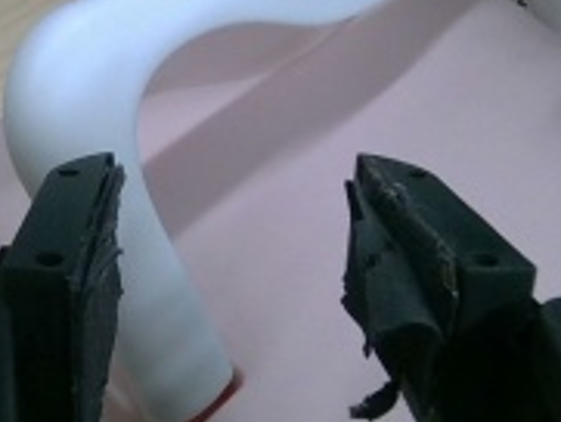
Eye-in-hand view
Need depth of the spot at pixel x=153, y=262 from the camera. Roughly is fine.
About 4 inches.
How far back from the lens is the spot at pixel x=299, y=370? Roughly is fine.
About 6 inches.
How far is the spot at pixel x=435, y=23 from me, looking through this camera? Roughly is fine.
About 9 inches.
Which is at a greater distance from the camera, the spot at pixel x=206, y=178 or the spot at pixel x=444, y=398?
The spot at pixel x=206, y=178.
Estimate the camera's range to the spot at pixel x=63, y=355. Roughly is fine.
About 3 inches.
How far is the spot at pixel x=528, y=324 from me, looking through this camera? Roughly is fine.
About 3 inches.
